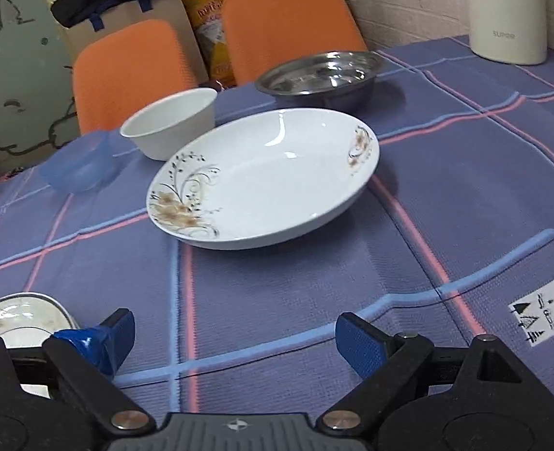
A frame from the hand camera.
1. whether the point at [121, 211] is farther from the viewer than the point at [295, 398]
Yep
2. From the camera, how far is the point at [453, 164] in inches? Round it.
10 inches
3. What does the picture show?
A robot gripper is over a table with a large white floral dish in the middle and several other dishes around it.
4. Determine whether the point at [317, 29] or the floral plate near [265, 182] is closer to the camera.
The floral plate near [265, 182]
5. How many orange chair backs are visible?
There are two orange chair backs.
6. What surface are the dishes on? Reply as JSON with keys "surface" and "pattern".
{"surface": "table with a dark blue covering", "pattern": "light blue and pink stripes"}
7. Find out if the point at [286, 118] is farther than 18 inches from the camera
Nope
